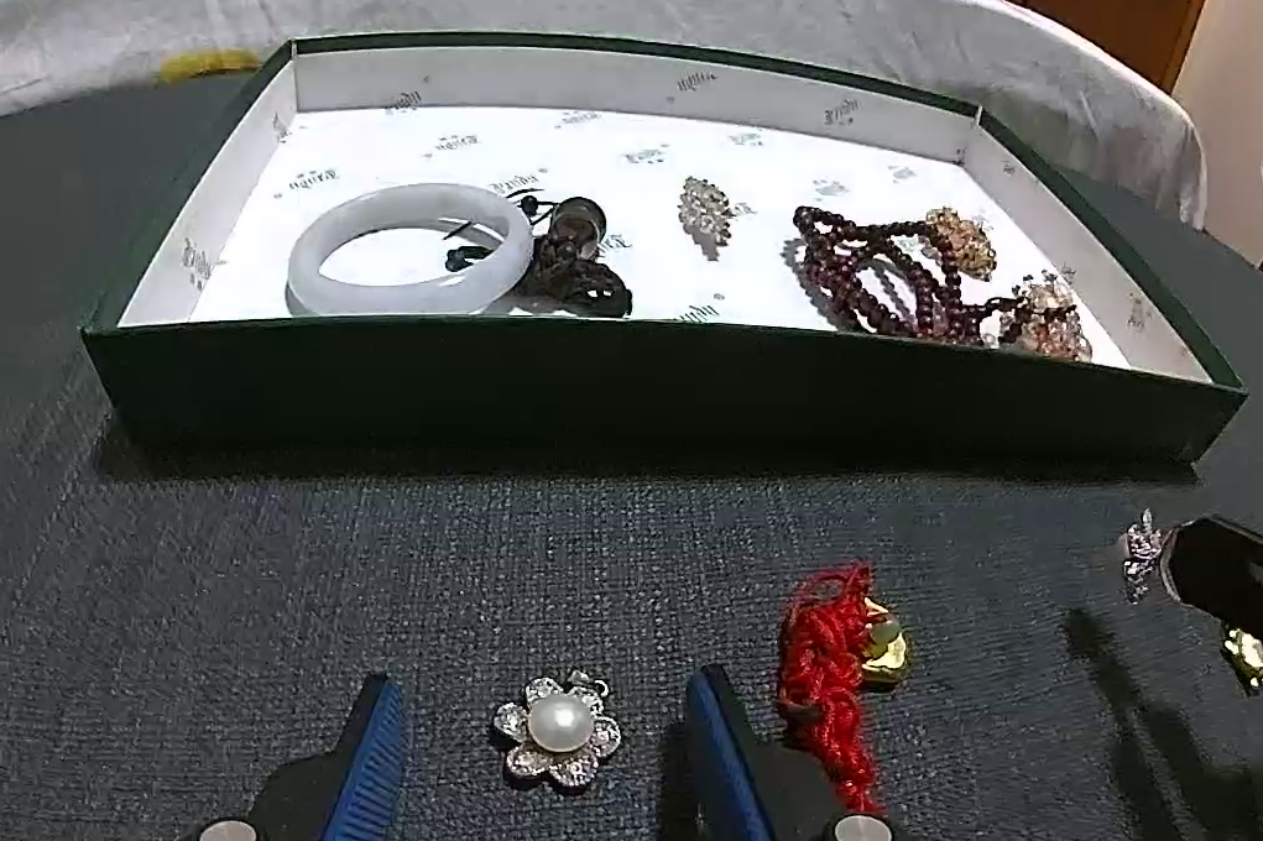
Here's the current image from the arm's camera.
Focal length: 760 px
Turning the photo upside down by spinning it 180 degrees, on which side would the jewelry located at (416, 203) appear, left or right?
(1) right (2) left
1
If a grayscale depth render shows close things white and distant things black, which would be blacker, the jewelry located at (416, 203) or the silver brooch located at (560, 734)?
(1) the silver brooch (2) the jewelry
2
